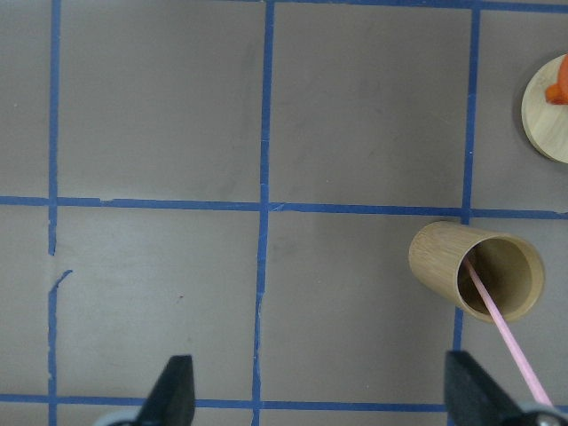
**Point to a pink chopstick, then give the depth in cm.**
x=504, y=332, 34.9 cm

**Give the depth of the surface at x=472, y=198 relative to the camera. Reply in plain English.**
In camera coordinates, the surface at x=472, y=198 has a depth of 48.3 cm.

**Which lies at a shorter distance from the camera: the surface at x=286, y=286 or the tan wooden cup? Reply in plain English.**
Of the surface at x=286, y=286 and the tan wooden cup, the one in front from the camera's view is the tan wooden cup.

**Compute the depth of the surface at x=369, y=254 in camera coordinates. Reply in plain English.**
The camera depth at the surface at x=369, y=254 is 48.6 cm.

